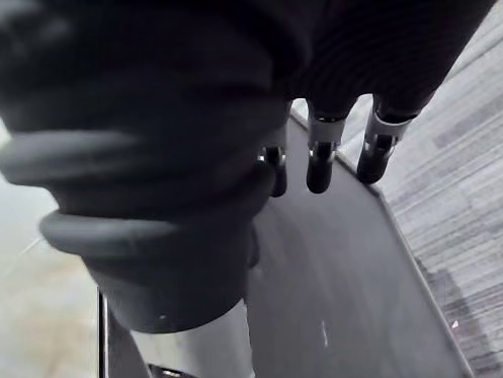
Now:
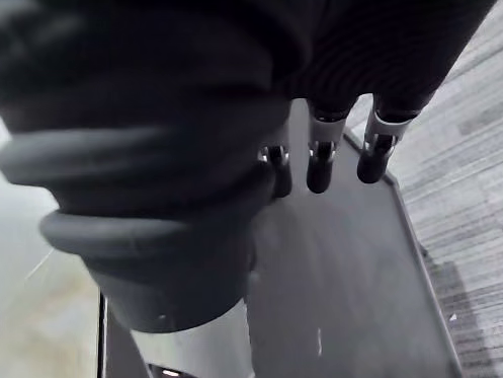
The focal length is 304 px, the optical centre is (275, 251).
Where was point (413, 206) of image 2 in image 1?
[401, 218]
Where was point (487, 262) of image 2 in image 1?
[480, 266]
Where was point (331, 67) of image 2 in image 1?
on the gripper
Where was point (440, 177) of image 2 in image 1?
[423, 189]
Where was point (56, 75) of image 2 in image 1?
on the gripper
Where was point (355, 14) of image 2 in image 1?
on the gripper
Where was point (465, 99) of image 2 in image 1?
[436, 115]
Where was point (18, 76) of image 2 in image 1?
on the gripper
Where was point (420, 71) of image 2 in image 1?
on the gripper
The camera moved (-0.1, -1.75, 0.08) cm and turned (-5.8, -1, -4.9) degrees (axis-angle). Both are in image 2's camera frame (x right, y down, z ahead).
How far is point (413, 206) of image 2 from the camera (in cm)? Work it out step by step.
Match in image 1: (401, 218)
Lens distortion: small
Without the rotation = (401, 218) rotated by (5.8, 1, 4.9) degrees = (413, 198)
Shift in y = 198 - 206 = -8 px, too small to triangulate
Depth: about 68.6 cm
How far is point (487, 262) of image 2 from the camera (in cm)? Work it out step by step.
Match in image 1: (480, 266)
Lens distortion: small
Without the rotation = (480, 266) rotated by (5.8, 1, 4.9) degrees = (486, 253)
Shift in y = 253 - 262 = -9 px, too small to triangulate
Depth: about 56.8 cm
